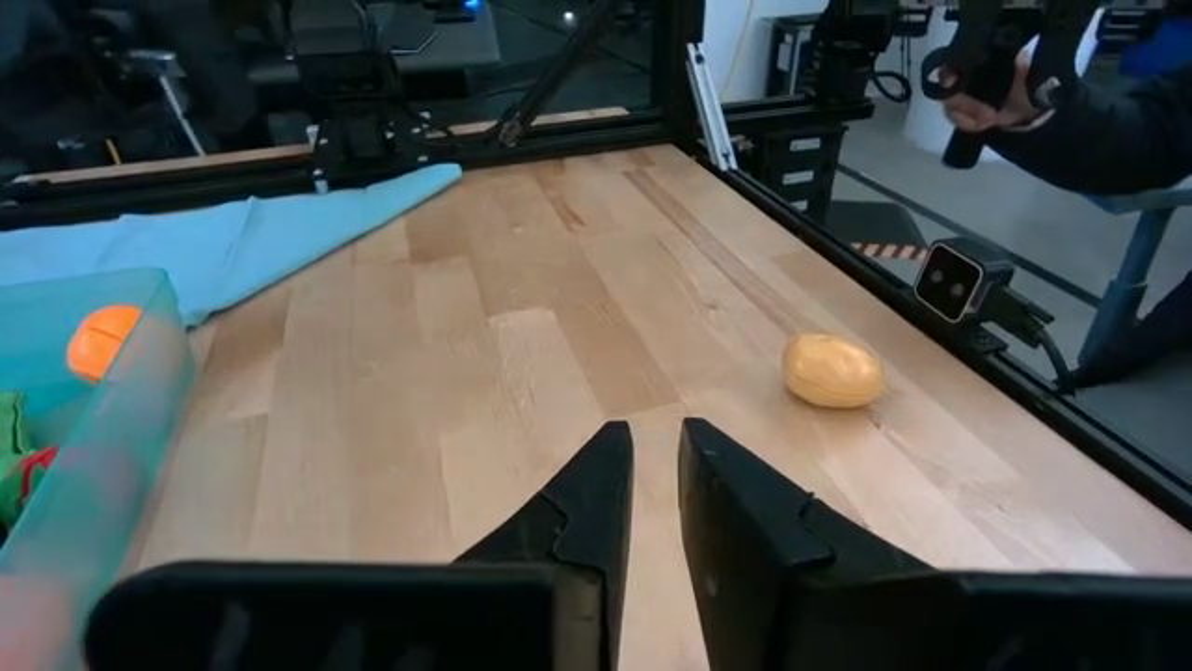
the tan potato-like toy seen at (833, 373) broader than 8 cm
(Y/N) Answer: N
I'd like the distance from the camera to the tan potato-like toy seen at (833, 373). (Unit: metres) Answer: 0.336
